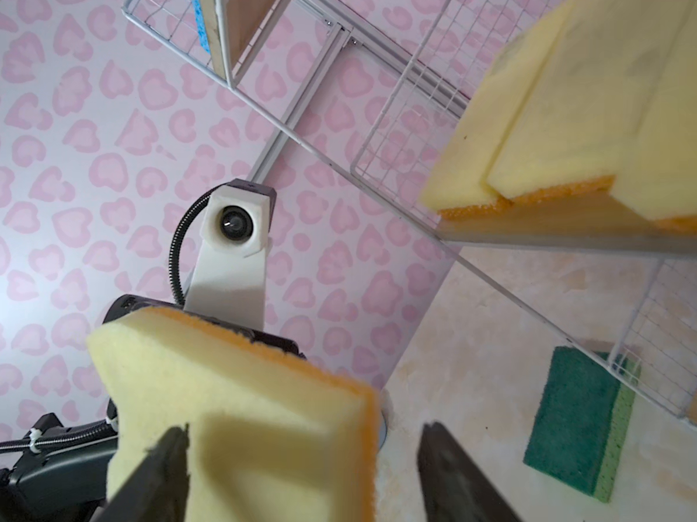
- How far to go forward till I'm level with the green sponge @ 575,443? Tell me briefly.
- Approx. 159 millimeters.
- Gripper needs to face the pale yellow sponge @ 459,193. What's the shift across and up/down? Answer in a sentence.
- Translate 88 millimeters right and 5 millimeters up.
- Along the line the hand is pointing, how far ahead of the fingertips does the pale yellow sponge @ 459,193 lie? Tell me briefly.
- Close to 136 millimeters.
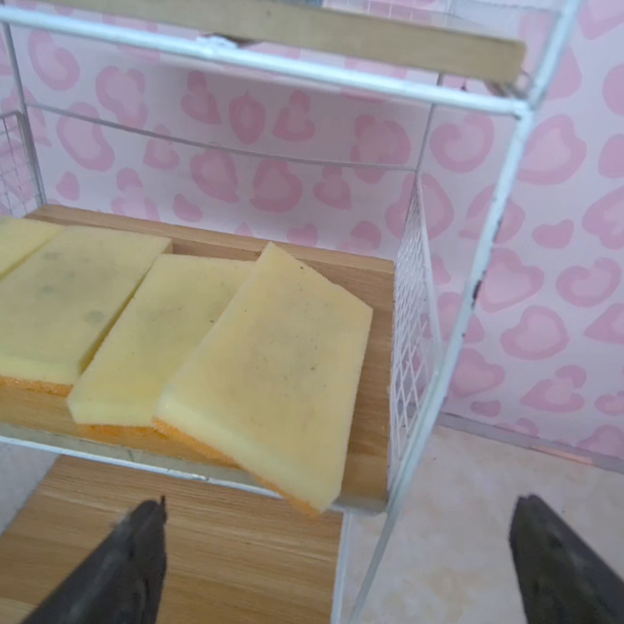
- How far to go forward till I'm level with the pale yellow sponge @ 257,396? Tell me briefly.
- Approx. 69 millimeters.
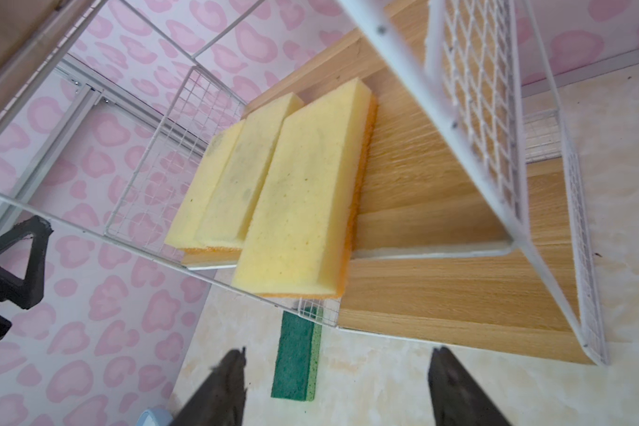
- How far to go forward till I'm level with the green sponge @ 298,340? Tell me briefly.
- Approx. 260 millimeters.
